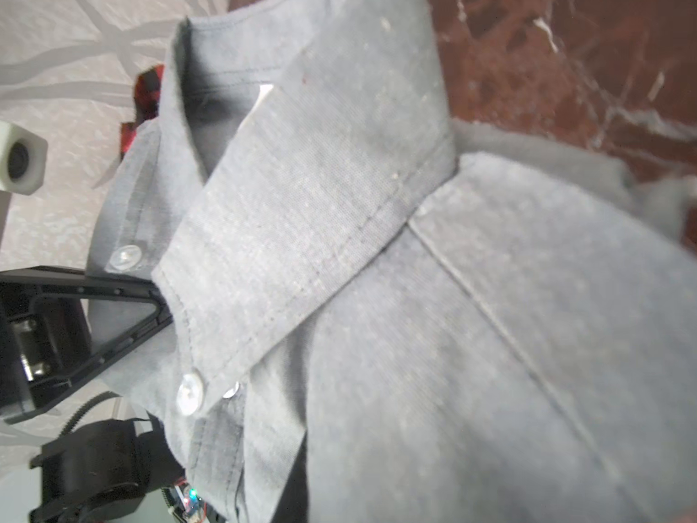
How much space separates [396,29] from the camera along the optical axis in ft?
0.245

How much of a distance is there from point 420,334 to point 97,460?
39.3 cm

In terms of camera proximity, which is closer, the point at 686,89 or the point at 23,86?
the point at 686,89

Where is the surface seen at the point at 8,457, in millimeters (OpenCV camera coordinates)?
(-594, 321, 517)

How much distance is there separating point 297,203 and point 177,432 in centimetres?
15.8

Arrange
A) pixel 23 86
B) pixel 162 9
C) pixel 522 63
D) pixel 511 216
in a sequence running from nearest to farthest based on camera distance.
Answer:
pixel 511 216
pixel 522 63
pixel 23 86
pixel 162 9

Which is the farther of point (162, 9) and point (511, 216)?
point (162, 9)

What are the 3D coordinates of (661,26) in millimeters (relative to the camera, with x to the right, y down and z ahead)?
(172, -121, 176)

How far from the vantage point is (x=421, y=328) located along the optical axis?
0.066 meters

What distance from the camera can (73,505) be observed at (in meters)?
0.274

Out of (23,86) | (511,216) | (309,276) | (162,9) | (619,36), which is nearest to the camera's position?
(511,216)

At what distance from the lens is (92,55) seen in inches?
18.61

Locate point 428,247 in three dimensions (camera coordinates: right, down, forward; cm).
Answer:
(1.8, -0.3, 7.0)

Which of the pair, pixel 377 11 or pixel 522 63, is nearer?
pixel 377 11

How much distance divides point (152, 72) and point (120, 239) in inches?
14.80

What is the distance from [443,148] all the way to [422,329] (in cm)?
3.9

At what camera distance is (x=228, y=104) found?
0.530ft

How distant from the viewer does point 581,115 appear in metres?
0.193

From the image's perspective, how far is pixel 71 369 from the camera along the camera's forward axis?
0.500 ft

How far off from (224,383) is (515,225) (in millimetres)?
97

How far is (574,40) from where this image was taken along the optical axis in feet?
0.656

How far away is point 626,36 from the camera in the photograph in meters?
0.184

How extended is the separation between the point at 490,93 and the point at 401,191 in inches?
8.04
